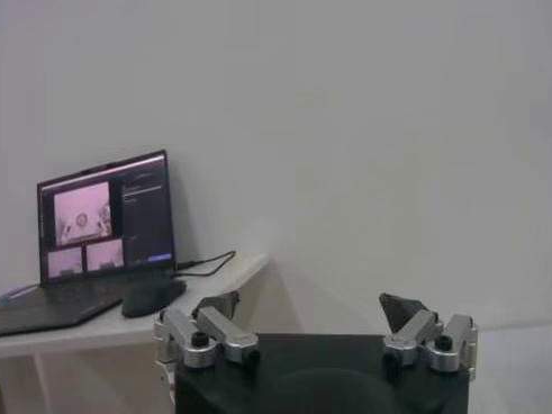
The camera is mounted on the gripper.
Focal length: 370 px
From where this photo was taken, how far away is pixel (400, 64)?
646 mm
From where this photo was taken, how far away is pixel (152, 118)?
798 mm
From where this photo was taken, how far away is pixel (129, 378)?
879 mm
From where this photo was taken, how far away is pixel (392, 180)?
669 mm
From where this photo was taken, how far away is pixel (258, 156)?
739 mm
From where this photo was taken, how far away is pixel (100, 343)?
455 mm
